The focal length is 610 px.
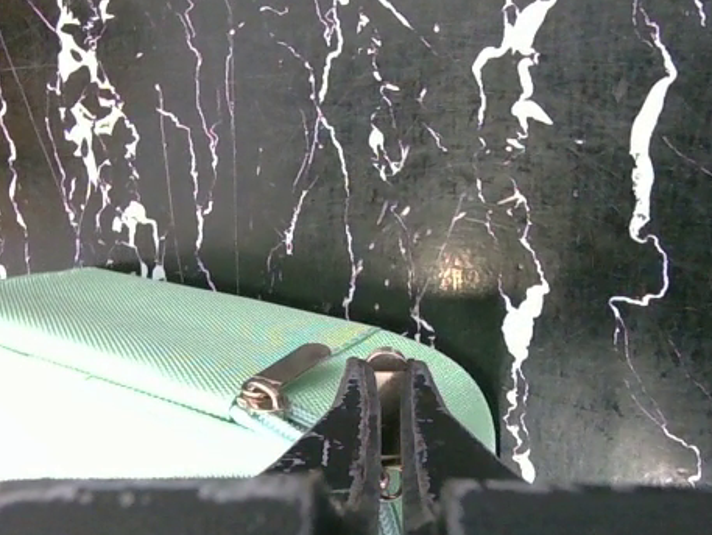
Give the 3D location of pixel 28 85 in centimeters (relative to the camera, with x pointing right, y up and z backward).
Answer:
(-16.6, 9.2, -32.6)

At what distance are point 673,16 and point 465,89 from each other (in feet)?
0.22

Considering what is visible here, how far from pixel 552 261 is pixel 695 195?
0.155ft

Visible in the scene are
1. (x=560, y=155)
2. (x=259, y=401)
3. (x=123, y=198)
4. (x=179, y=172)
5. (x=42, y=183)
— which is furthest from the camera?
(x=42, y=183)

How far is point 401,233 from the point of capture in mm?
226

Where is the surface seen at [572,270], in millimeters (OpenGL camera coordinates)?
(71, -1, -195)

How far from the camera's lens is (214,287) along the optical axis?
27.8cm

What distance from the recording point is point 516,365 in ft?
0.69

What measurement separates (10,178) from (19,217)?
2.1 centimetres

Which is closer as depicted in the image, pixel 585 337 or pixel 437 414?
pixel 437 414

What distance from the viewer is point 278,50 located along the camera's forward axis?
244 mm

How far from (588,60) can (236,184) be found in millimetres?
148

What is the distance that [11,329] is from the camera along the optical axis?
0.21 metres

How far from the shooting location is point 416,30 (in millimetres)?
213

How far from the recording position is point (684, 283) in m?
0.18

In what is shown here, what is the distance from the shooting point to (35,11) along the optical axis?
1.034 ft

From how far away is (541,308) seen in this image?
0.663 ft

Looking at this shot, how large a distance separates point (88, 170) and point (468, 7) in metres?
0.20

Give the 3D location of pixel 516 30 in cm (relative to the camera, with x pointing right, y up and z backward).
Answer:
(5.2, 7.6, -19.6)

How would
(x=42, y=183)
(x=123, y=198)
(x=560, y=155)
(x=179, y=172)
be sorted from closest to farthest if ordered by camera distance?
1. (x=560, y=155)
2. (x=179, y=172)
3. (x=123, y=198)
4. (x=42, y=183)

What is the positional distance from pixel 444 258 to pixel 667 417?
0.297 ft

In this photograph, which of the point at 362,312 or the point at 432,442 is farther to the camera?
the point at 362,312

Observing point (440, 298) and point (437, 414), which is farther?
point (440, 298)
